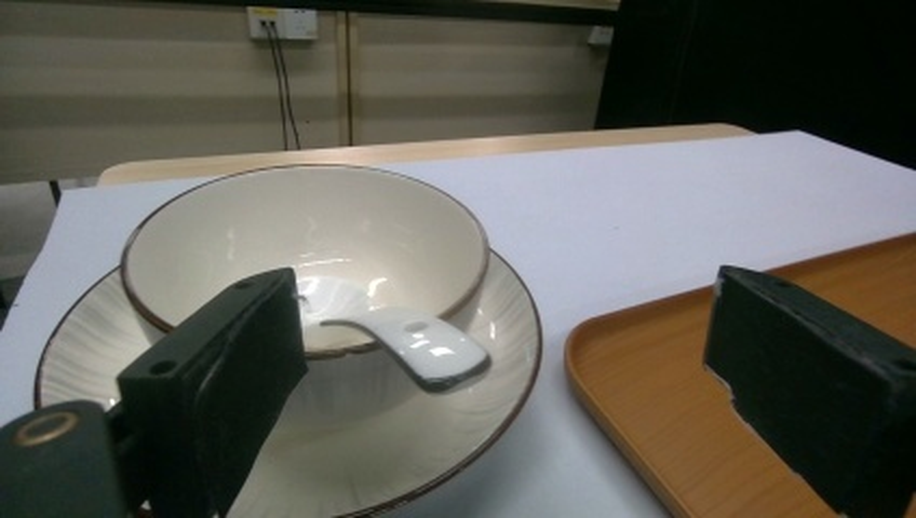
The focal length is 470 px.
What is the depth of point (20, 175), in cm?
112.8
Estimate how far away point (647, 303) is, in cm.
24.4
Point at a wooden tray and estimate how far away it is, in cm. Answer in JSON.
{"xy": [714, 471], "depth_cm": 17.5}
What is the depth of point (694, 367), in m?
0.220
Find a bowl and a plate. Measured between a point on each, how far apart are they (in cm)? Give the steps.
Bowl: at (379, 240), depth ~ 20.6 cm
Plate: at (348, 465), depth ~ 16.3 cm
Offset in the image plane ~ 8.0 cm
Depth offset = 20.6 - 16.3 = 4.3 cm
Total distance = sqrt(offset in the image plane**2 + depth offset**2) = sqrt(8.0**2 + 4.3**2) = 9.1 cm
